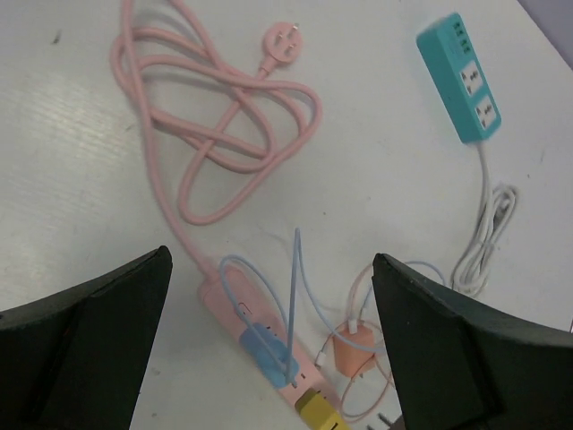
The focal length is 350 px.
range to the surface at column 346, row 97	384 millimeters.
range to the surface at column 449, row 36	410 millimeters.
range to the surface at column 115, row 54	275 millimeters.
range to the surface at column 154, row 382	312 millimeters.
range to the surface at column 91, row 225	281 millimeters.
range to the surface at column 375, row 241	418 millimeters.
